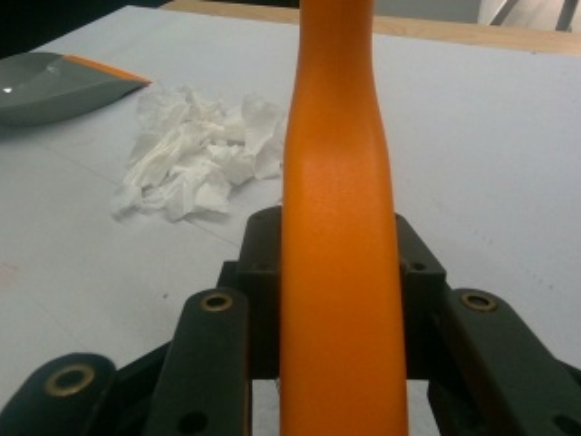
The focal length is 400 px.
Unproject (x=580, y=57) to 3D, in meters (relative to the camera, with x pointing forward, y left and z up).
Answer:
(0.329, -0.243, 0.135)

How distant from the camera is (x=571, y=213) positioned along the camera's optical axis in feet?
0.715

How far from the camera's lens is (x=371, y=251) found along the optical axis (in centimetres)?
7.4

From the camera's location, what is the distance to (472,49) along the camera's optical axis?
36.5 cm

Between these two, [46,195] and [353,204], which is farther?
[46,195]

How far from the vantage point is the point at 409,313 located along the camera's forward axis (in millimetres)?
78

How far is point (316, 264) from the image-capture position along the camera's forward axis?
0.242 ft

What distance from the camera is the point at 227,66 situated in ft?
1.358

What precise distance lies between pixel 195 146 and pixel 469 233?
0.195 m

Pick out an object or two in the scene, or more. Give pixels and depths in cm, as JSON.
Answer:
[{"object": "grey dustpan", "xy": [37, 86], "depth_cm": 44.4}, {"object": "pale table", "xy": [521, 144], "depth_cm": 26.4}, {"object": "orange brush handle", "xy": [338, 182], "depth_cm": 8.0}]

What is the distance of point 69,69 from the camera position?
1.506 feet

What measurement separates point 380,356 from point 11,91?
53.0cm

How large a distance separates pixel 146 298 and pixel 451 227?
0.175 metres

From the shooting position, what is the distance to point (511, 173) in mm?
247

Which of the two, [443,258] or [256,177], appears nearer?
[443,258]

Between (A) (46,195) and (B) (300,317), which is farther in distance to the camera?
(A) (46,195)

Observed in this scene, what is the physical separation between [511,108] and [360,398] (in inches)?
11.67

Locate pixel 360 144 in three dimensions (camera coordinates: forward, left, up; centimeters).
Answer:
(8.2, -1.5, 1.5)
